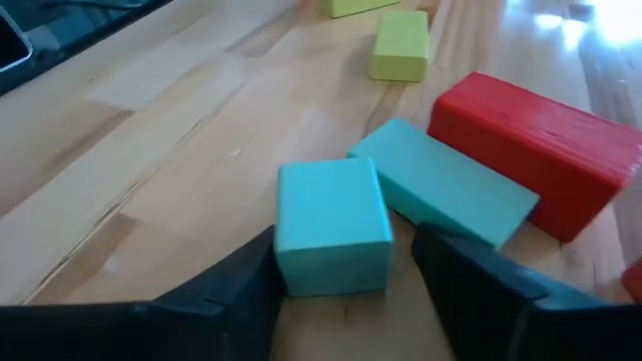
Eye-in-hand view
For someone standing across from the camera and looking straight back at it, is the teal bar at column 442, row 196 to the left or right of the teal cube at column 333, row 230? Left
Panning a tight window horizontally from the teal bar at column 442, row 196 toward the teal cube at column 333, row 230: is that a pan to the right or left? Left
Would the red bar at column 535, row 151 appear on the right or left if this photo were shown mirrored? Left
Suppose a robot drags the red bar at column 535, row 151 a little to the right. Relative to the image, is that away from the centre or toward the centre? Away from the centre
